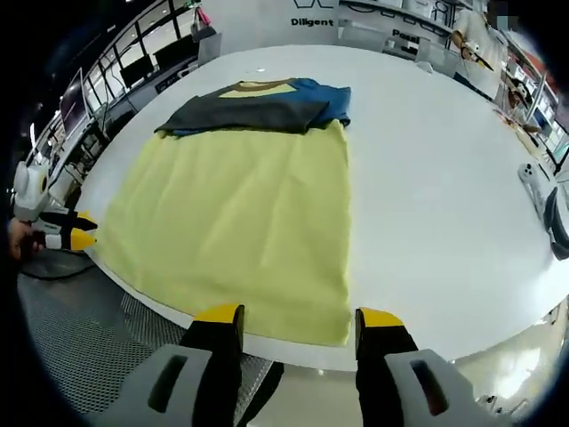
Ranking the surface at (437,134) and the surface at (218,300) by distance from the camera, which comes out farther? surface at (437,134)
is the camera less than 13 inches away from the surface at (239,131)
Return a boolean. True
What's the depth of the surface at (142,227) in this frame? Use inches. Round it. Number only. 7
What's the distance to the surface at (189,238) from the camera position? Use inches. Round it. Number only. 6
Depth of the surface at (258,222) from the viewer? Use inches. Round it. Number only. 6
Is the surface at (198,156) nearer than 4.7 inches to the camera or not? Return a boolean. False
